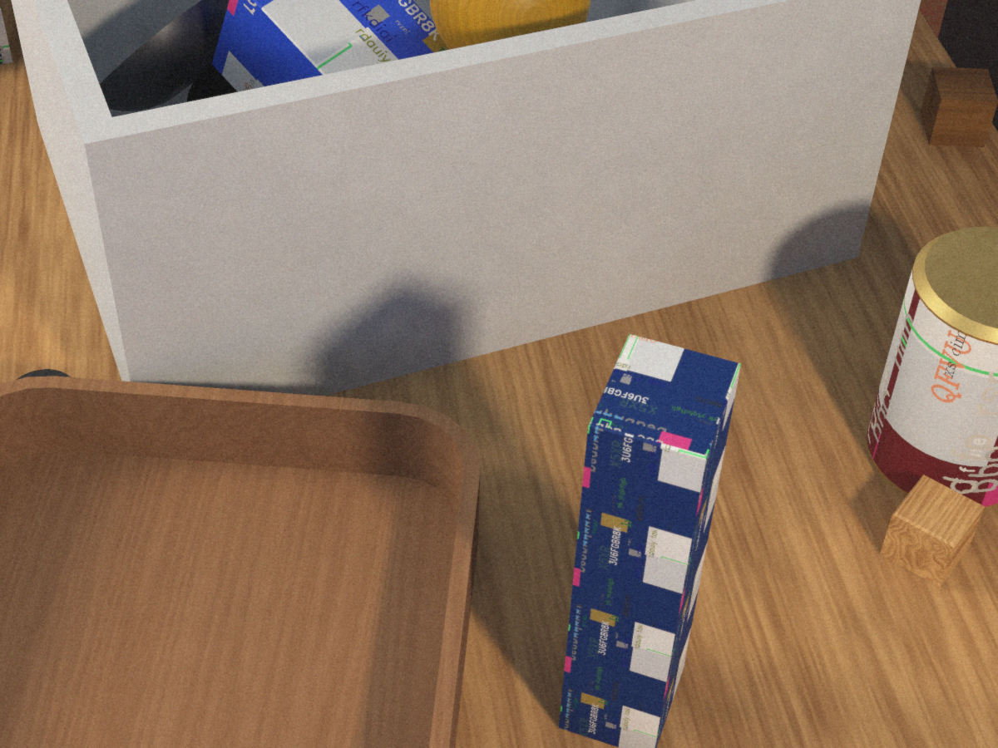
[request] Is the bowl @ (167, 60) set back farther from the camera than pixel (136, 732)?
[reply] Yes
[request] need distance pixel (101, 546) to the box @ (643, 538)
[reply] Roughly 26.7 centimeters
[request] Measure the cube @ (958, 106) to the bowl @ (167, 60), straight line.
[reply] Roughly 43.3 centimeters
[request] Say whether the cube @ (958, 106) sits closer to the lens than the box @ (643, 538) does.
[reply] No
